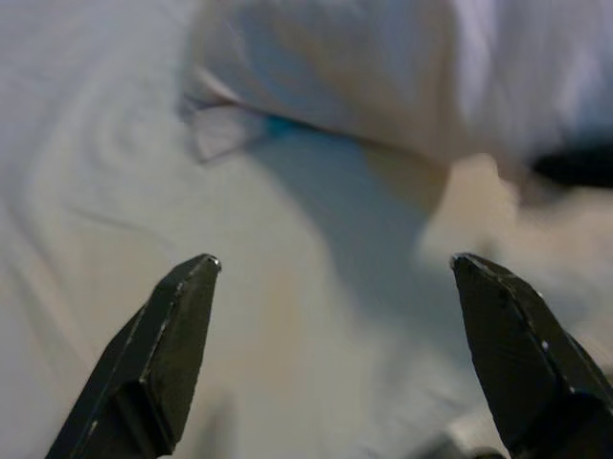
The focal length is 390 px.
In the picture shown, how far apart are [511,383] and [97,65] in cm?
49.1

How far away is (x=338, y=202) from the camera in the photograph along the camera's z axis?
1.063 feet

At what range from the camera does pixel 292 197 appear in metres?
0.328

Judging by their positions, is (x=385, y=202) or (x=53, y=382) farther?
(x=385, y=202)

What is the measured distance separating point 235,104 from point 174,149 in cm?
7.0

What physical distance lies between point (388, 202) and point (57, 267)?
10.49 inches

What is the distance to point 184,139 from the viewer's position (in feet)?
1.202

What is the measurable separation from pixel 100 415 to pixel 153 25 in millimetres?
505

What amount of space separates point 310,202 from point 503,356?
0.251 m

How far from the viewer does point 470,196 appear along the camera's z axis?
0.317m

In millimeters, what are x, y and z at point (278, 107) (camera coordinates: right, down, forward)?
(-26, -105, 331)

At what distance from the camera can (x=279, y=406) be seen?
0.832 ft

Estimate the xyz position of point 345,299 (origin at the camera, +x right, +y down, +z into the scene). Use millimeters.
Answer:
(26, 50, 285)

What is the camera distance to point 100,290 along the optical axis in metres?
0.294

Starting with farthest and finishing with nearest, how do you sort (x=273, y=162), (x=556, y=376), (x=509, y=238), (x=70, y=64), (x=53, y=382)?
(x=70, y=64) → (x=273, y=162) → (x=509, y=238) → (x=53, y=382) → (x=556, y=376)

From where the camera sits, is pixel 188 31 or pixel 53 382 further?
pixel 188 31

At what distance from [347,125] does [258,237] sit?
121 millimetres

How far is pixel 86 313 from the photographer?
0.934 feet

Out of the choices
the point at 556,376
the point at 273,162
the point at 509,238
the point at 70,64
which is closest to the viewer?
the point at 556,376

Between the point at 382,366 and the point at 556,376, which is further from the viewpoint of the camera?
the point at 382,366

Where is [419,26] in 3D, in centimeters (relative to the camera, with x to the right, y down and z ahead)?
(7.9, -14.8, 28.0)

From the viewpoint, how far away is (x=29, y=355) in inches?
10.63

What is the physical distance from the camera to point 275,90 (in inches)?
12.36
